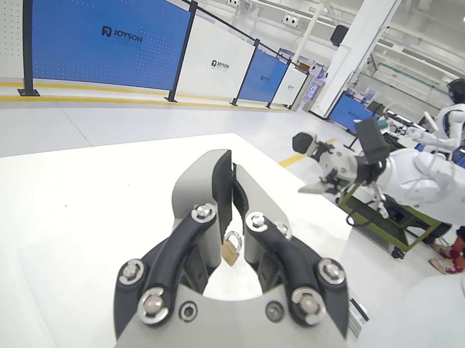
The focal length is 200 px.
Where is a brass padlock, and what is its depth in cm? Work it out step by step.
Position in the image: (229, 253)
Edges: (226, 262), (236, 232)
Span in the image = sqrt((236 - 226)^2 + (262 - 232)^2) = 32 px
True span: about 5.7 cm
Depth = focal length * true span / span in the image = 200 * 5.7 / 32 = 35.6 cm
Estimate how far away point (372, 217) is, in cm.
206.9
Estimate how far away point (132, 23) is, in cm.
190.0
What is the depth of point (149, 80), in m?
2.48
